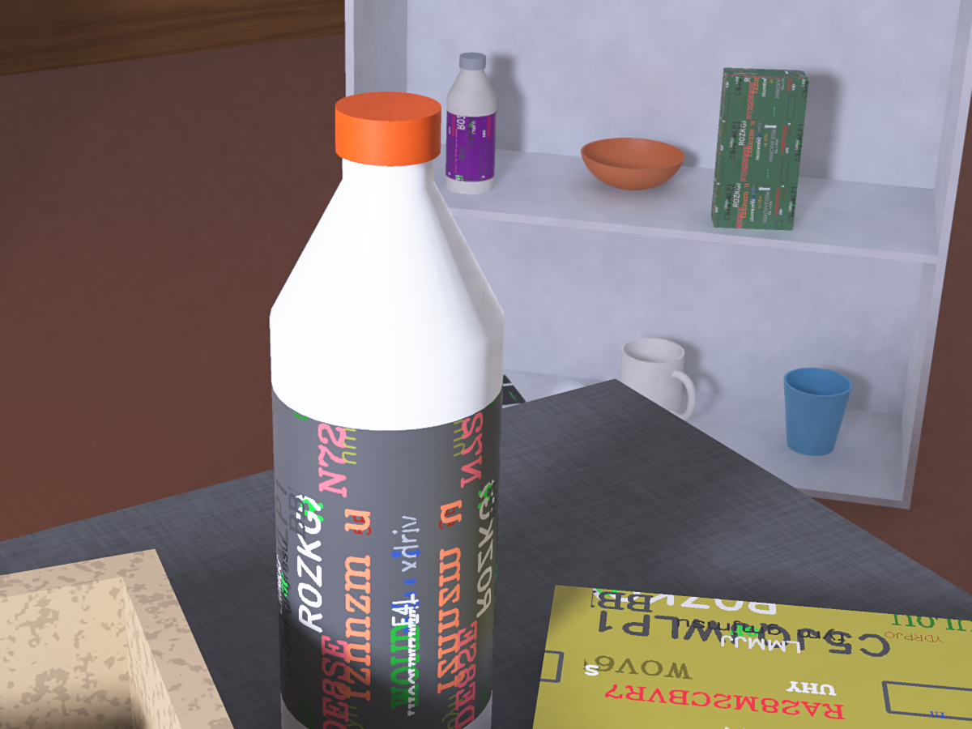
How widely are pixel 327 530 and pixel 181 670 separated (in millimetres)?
64

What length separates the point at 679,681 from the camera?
1.819ft

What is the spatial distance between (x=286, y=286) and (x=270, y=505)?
0.216m

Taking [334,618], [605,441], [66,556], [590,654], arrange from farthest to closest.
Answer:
[605,441] → [66,556] → [590,654] → [334,618]

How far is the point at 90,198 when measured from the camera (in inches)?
112.34

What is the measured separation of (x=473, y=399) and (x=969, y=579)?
1.441 meters

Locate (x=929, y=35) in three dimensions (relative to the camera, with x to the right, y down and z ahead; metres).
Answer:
(0.509, -0.378, 1.966)

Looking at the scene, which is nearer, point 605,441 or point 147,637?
point 147,637

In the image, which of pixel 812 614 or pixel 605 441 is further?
pixel 605 441

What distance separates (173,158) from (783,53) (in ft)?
4.548

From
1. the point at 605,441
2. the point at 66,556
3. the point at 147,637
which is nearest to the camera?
the point at 147,637

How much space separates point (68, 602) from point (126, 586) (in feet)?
0.059

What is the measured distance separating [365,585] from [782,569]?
0.714 ft

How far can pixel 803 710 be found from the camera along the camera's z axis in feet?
1.777

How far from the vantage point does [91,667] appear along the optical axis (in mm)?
516

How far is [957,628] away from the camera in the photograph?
0.587m

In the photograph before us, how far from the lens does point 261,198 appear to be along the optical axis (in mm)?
2876

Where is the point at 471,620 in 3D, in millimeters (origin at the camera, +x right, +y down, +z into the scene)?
(-5, 79, 528)

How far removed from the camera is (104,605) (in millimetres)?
509

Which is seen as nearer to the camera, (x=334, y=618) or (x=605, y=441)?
(x=334, y=618)

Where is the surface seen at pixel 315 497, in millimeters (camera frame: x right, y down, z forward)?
(-50, 39, 503)

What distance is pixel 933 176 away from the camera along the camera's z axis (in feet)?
6.663

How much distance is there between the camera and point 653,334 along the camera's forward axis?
7.186 ft
